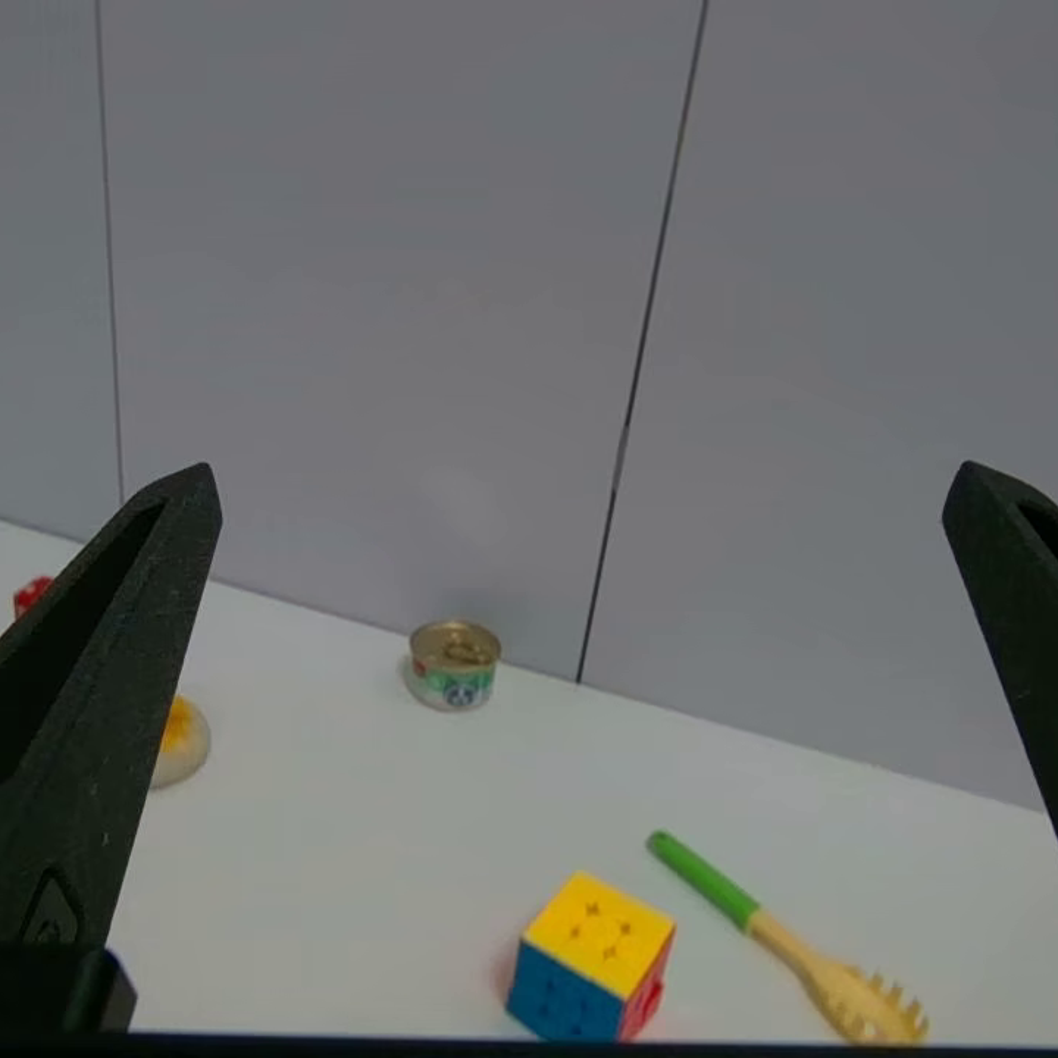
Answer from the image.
- Where along the depth axis is the colour cube seen at (597,938), counting from the camera, in cm?
- 44.0 cm.
- Not the length, the width: how wide is the can, in cm?
- 5.9 cm.
- Q: distance between the can seen at (453,644) and the colour cube seen at (597,938), in cm?
- 28.1 cm.
